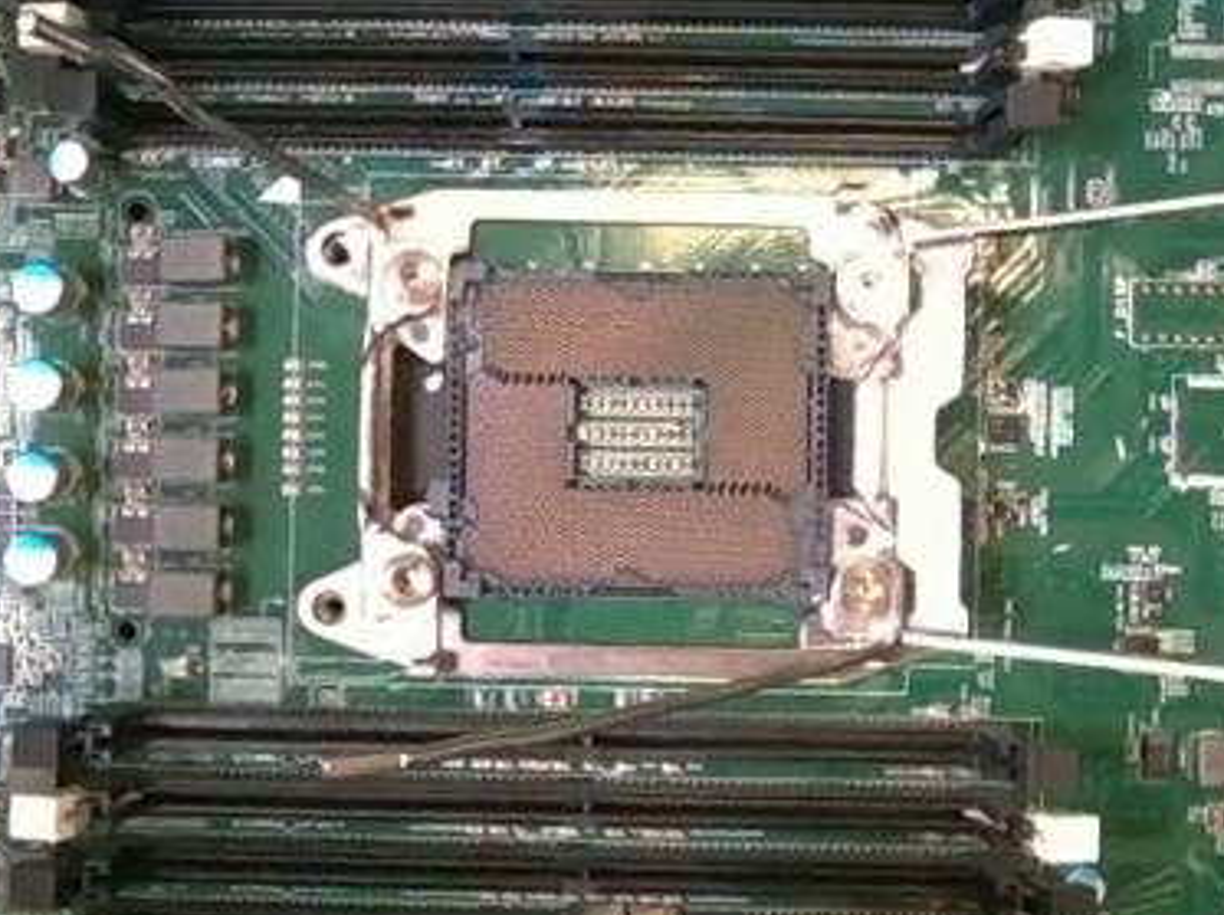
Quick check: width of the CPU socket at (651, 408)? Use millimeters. 86
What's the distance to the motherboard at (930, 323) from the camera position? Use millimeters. 194
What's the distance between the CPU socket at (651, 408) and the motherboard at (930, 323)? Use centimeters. 4.4
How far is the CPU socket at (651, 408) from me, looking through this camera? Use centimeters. 20.3
